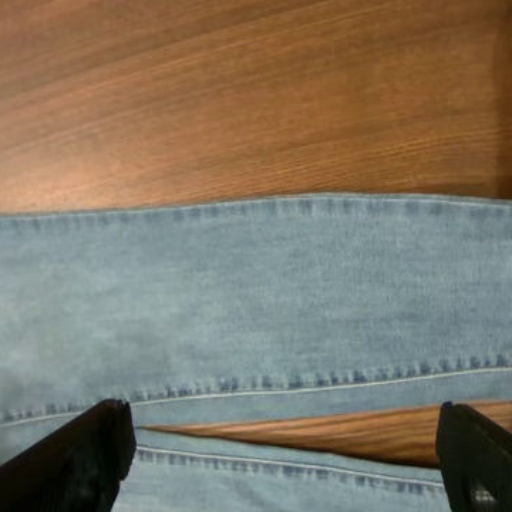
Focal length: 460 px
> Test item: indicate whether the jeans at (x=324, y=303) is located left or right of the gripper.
right
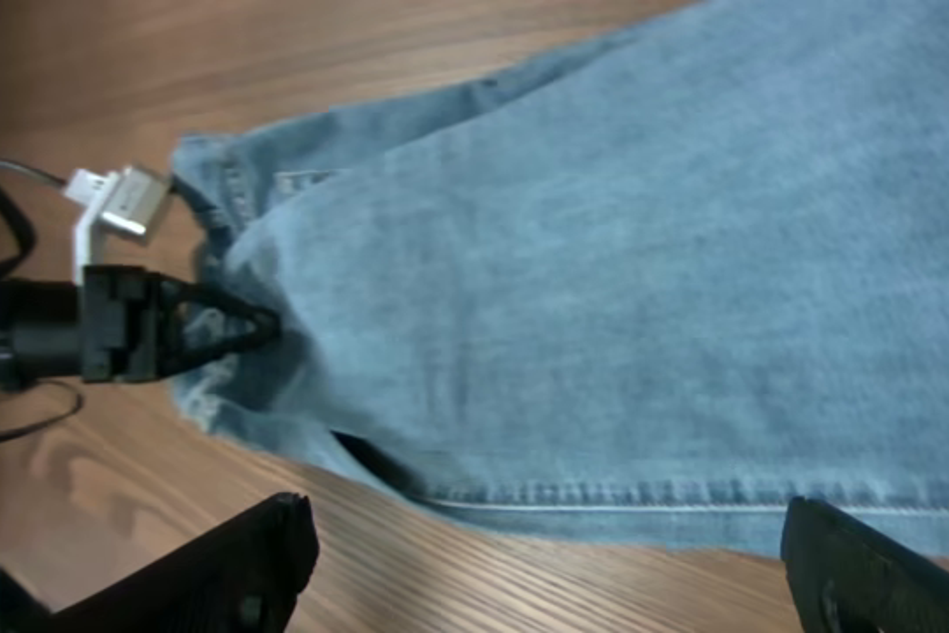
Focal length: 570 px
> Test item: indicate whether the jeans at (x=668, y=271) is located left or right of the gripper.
right
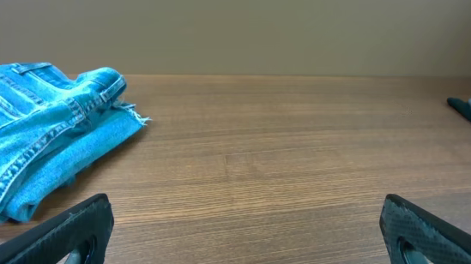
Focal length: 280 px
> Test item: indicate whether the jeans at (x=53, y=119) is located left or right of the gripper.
left
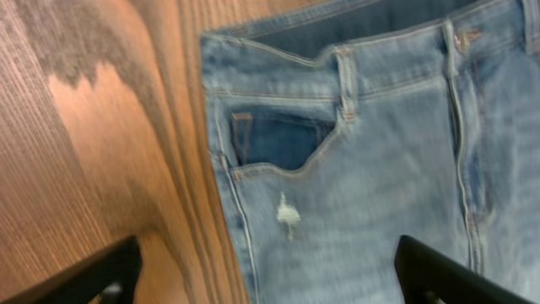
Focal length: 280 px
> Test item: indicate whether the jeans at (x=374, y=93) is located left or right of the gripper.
right
